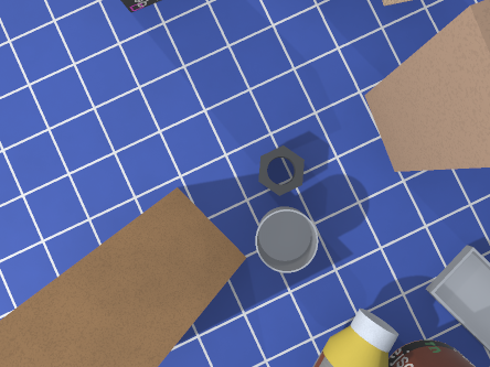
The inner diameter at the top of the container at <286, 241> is 4.0 centimeters.
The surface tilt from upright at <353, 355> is 49°.
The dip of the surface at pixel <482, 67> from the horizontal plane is 90°.
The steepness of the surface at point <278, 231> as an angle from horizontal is 0°.
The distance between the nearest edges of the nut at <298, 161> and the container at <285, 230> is 0.9 centimeters.
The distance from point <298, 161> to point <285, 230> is 5.5 centimeters.
